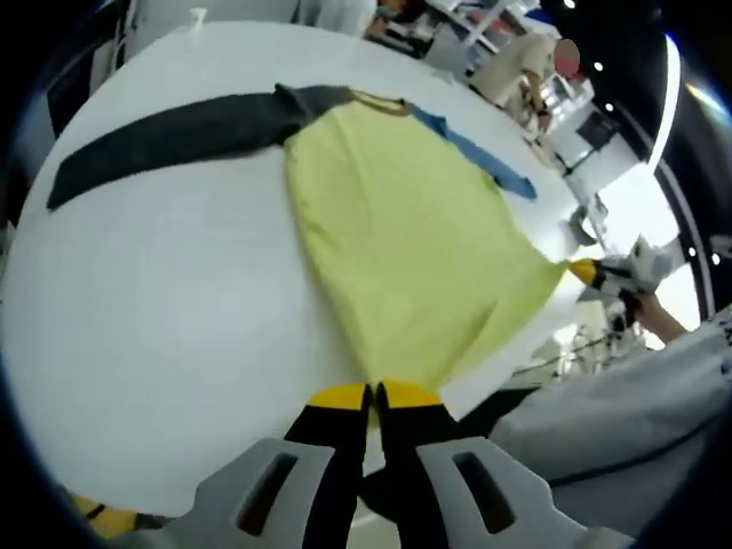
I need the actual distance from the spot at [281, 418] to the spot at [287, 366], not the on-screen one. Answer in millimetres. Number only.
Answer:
34
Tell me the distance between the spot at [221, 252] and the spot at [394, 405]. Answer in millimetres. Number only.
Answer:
155
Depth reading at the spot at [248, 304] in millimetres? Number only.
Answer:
148
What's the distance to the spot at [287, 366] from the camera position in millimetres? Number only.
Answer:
141
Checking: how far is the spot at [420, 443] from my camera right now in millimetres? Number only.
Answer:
63
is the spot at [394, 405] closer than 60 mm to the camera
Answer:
No.
